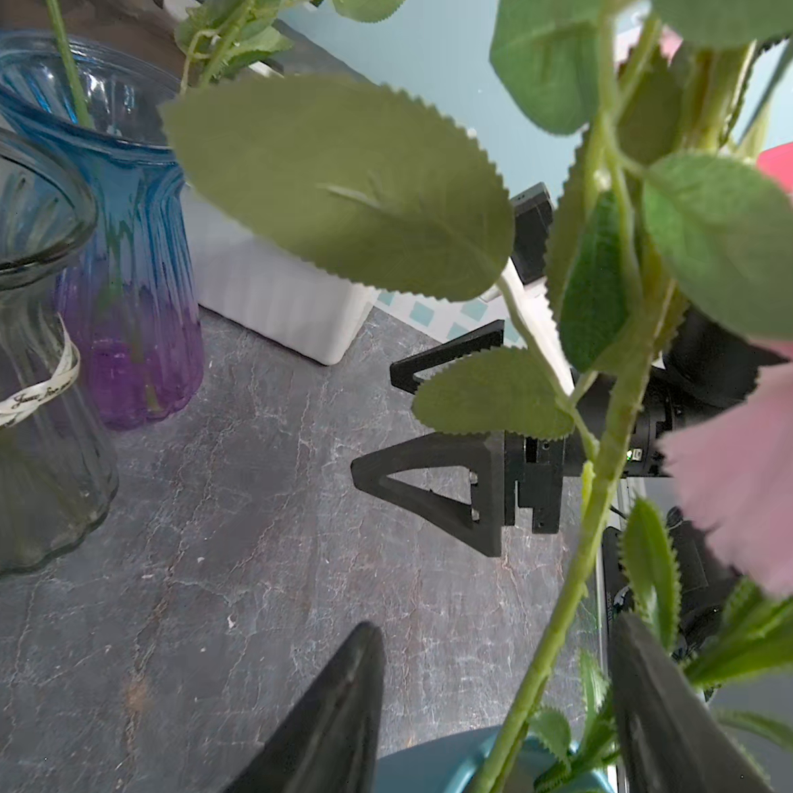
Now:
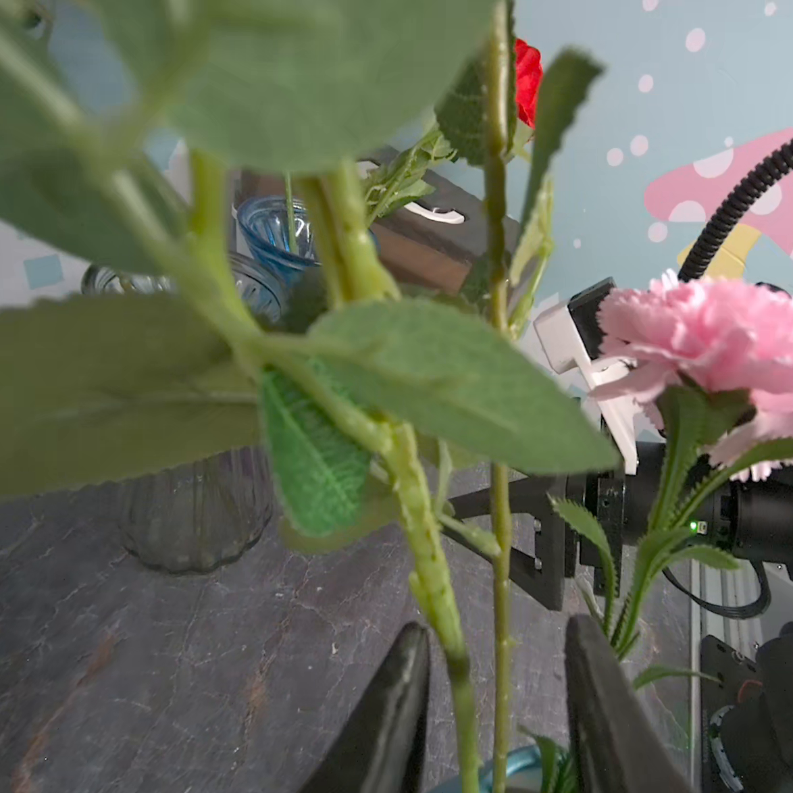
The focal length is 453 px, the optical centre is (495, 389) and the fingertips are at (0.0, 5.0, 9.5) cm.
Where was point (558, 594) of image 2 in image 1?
[497, 541]
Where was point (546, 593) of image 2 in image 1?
[484, 541]
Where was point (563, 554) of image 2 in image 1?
[502, 503]
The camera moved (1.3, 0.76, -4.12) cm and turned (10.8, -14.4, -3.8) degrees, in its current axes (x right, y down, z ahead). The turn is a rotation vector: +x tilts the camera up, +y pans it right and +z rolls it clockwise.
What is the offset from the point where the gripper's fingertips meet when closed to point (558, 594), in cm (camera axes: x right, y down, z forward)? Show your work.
Same point in image 1: (497, 541)
Lens distortion: small
Corrected for the turn = (497, 541) rotated by (-10.8, 14.4, 3.8) degrees = (605, 655)
Disparity in y = 655 - 594 = 61 px
Pixels from centre = 655 - 389 = 266 px
Depth = (focal length × move down - pixels from centre × move ahead) / disparity = (453 × 0.76 - 266 × (-4.12)) / 61 = (344.28 - (-1095.92)) / 61 = 1440.2 / 61 = 23.6 cm
Right of the camera ≈ 3.3 cm
Down from the camera ≈ 10.0 cm
From the fingertips = (right, down, depth) - fingertips = (3.3, 10.0, 23.6) - (0.0, 5.0, 9.5) = (3.3, 5.0, 14.1) cm
Between the fingers? no
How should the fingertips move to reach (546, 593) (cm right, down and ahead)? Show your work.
Same point in image 1: (484, 541)
Lens distortion: small
Corrected for the turn = (484, 541) rotated by (-10.8, 14.4, 3.8) degrees = (590, 652)
Disparity in y = 652 - 593 = 59 px
Pixels from centre = 652 - 389 = 263 px
Depth = (focal length × move down - pixels from centre × move ahead) / disparity = (453 × 0.76 - 263 × (-4.12)) / 59 = (344.28 - (-1083.56)) / 59 = 1427.84 / 59 = 24.2 cm
Right of the camera ≈ 2.7 cm
Down from the camera ≈ 10.2 cm
From the fingertips = (right, down, depth) - fingertips = (2.7, 10.2, 24.2) - (0.0, 5.0, 9.5) = (2.7, 5.2, 14.7) cm
Between the fingers? no
